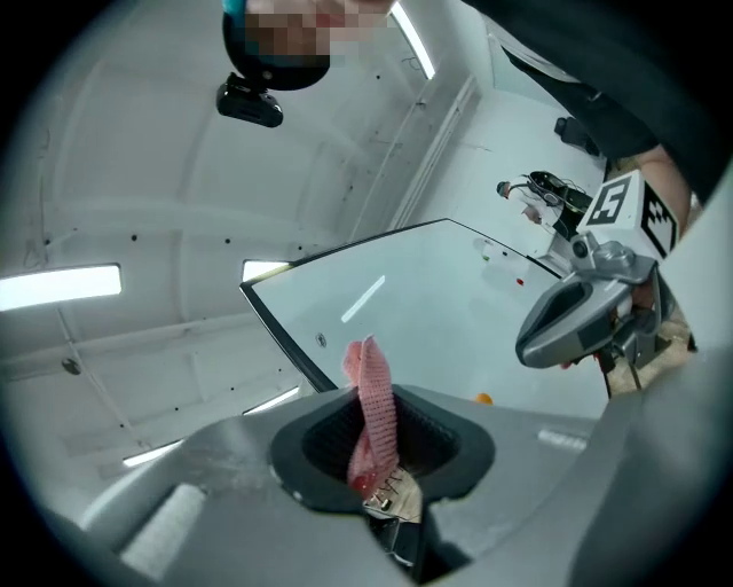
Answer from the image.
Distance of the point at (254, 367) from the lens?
264 cm
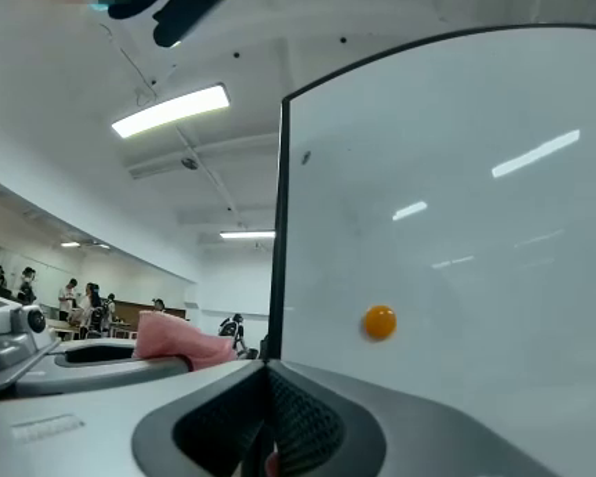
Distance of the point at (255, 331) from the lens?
424 cm
